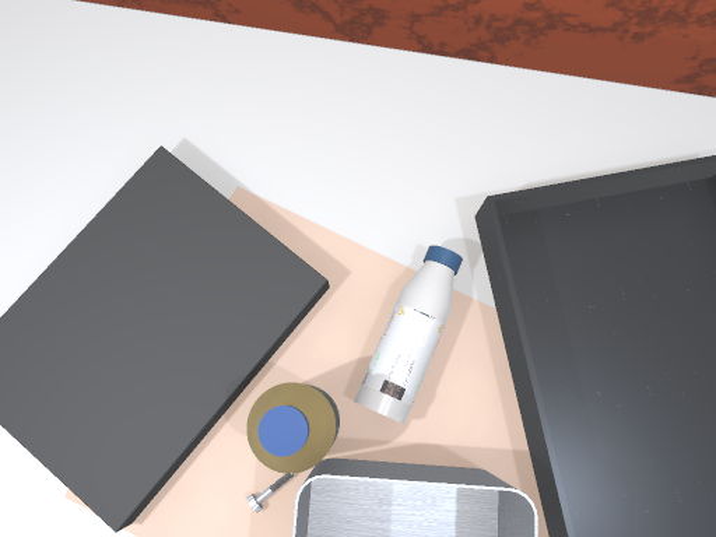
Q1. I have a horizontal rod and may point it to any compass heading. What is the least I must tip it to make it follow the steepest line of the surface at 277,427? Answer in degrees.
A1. 0°.

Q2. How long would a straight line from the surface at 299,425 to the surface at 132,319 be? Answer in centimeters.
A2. 19.4 cm.

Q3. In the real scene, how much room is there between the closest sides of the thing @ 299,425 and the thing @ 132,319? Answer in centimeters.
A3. 2.5 cm.

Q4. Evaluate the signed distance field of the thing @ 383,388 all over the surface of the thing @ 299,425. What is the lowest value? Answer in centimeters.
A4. 1.4 cm.

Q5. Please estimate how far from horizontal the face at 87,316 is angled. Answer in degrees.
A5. 0°.

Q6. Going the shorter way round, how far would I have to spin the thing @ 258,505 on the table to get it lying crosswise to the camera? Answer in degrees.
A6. 38°.

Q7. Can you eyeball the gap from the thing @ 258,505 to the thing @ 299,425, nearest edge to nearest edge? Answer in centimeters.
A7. 0.9 cm.

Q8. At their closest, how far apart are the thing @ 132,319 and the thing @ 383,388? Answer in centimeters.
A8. 5.7 cm.

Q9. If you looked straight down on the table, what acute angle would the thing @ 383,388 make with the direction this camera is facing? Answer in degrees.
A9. 26°.

